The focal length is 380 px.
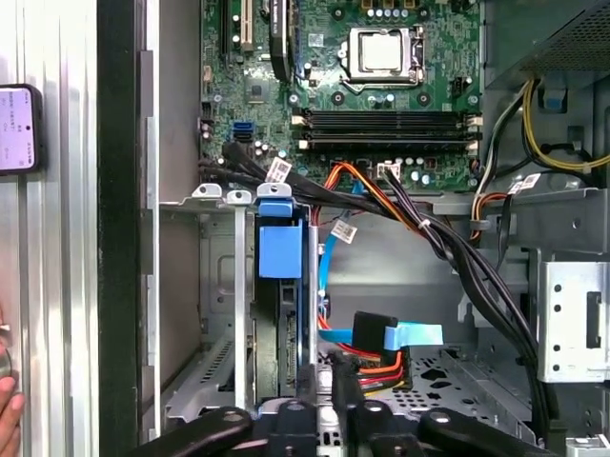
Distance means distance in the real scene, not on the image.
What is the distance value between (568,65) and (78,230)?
1.440 feet

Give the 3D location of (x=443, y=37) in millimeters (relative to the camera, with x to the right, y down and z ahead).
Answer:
(121, -171, 328)

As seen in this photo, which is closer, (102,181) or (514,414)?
(102,181)

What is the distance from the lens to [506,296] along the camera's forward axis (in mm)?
235

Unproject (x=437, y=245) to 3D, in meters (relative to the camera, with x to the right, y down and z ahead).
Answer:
(0.096, 0.009, 0.271)

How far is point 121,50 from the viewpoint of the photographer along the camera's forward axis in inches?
6.78

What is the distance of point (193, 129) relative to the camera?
1.019 feet

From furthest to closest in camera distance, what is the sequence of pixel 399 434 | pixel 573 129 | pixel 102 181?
pixel 573 129 > pixel 102 181 > pixel 399 434

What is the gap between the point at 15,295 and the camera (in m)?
0.350

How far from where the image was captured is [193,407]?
20.4 cm

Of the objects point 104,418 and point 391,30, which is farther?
point 391,30

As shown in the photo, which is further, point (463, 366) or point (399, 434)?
point (463, 366)

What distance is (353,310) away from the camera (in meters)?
0.349

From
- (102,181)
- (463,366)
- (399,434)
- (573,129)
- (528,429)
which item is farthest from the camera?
(573,129)

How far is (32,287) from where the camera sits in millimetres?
350

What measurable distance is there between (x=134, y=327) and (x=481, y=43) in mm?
355

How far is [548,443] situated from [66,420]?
0.393m

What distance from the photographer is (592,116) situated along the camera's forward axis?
1.106 feet

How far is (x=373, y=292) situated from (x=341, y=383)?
218mm

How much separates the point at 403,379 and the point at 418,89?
0.815 feet

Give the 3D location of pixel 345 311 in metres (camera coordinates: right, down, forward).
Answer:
(0.037, 0.073, 0.349)

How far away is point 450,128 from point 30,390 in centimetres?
45.3

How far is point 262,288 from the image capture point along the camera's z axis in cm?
19.5
